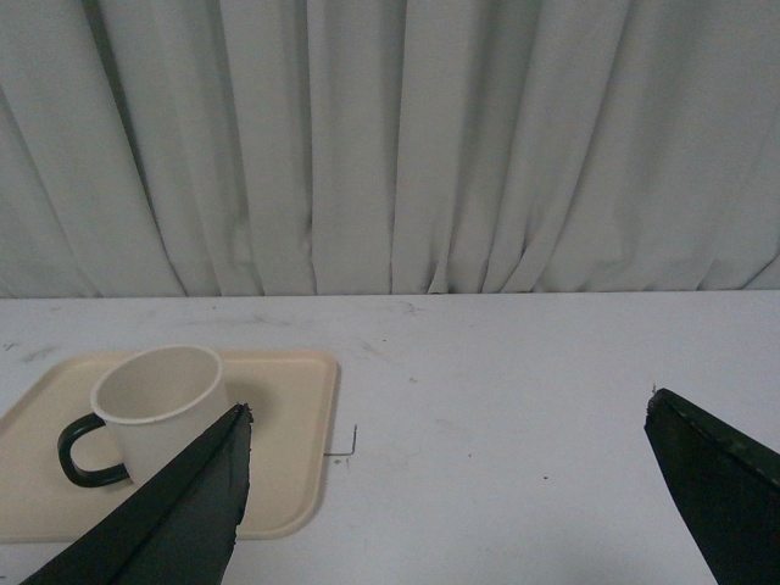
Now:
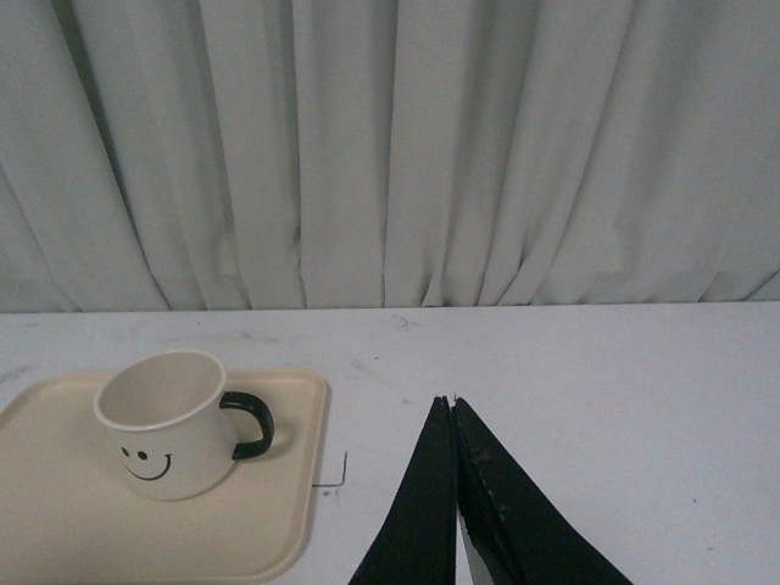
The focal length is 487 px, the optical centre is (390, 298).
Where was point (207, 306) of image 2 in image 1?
[222, 292]
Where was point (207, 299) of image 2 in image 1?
[222, 285]
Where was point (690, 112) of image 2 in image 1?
[686, 105]
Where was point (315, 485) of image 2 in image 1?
[326, 454]
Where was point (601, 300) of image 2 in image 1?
[601, 288]
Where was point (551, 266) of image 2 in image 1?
[553, 254]
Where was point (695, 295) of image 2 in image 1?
[693, 283]
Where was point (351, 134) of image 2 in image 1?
[361, 126]
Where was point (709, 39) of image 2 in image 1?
[704, 34]
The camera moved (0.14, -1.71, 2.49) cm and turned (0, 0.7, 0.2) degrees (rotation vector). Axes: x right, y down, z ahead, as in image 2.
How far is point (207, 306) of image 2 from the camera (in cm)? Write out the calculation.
Same point in image 1: (222, 292)
Lens distortion: small
With the camera's turn undone = (222, 292) rotated by (0, -0.7, -0.2) degrees = (215, 293)
Shift in y = 293 − 306 = -13 px
Pixels from centre = 293 − 298 = -5 px
Depth = (focal length × move down − pixels from centre × move ahead) / shift = (487 × (-1.71) − (-5) × 2.49) / (-13) = (-832.77 − (-12.45)) / (-13) = -820.32 / (-13) = 63.1 cm
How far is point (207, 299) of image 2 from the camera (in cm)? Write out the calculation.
Same point in image 1: (222, 285)
Lens distortion: small
With the camera's turn undone = (222, 285) rotated by (0, -0.7, -0.2) degrees = (215, 286)
Shift in y = 286 − 299 = -13 px
Pixels from centre = 286 − 298 = -12 px
Depth = (focal length × move down − pixels from centre × move ahead) / shift = (487 × (-1.71) − (-12) × 2.49) / (-13) = (-832.77 − (-29.88)) / (-13) = -802.89 / (-13) = 61.8 cm
